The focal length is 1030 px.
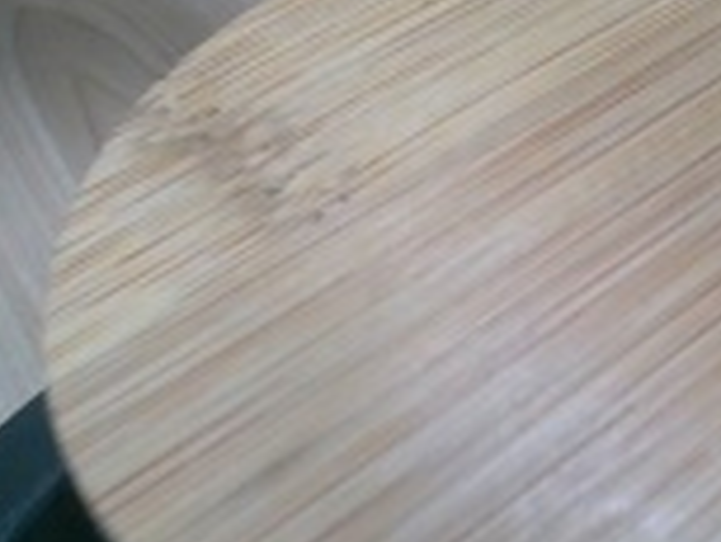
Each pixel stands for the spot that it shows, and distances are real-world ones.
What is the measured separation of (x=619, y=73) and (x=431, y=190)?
0.059 feet

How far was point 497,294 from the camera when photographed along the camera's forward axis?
6.3 cm

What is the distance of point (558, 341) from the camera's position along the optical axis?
0.060 m

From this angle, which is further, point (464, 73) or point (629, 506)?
point (464, 73)

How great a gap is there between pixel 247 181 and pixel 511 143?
0.019 meters

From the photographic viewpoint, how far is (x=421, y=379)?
0.060 m

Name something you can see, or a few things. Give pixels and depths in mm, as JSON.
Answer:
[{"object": "round bamboo lid", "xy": [647, 308], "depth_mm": 60}]

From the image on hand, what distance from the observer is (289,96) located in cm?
8.2

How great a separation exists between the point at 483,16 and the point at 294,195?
0.024 metres

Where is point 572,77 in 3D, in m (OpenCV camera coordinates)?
(0.016, -0.015, 0.077)

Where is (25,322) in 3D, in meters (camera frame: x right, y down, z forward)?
(-0.061, 0.010, 0.209)

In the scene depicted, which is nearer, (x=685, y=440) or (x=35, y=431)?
(x=685, y=440)

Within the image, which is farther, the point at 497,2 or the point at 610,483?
the point at 497,2

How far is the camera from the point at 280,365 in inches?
2.50

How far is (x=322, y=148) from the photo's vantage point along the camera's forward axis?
77 mm

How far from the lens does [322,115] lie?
8.0 cm

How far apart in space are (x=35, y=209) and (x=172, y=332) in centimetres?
17.3

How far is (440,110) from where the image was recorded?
0.077 metres
